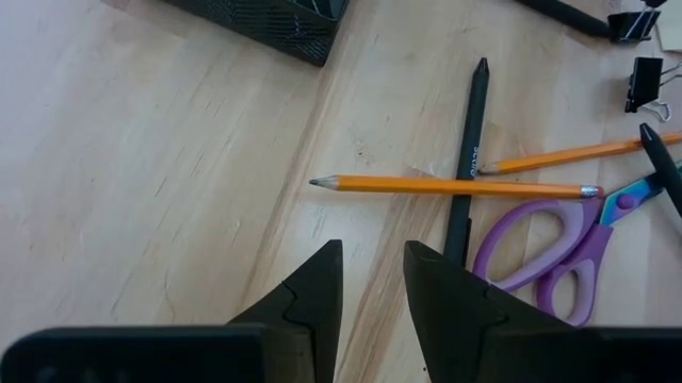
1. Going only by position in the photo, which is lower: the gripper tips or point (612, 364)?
Point (612, 364).
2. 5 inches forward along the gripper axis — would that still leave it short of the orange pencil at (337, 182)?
No.
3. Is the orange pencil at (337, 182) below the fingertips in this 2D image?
No.
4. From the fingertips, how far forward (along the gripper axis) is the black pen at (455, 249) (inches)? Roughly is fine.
3 inches.
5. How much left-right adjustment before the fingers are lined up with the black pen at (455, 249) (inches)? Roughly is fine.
2 inches to the right.
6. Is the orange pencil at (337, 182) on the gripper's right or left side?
Left.
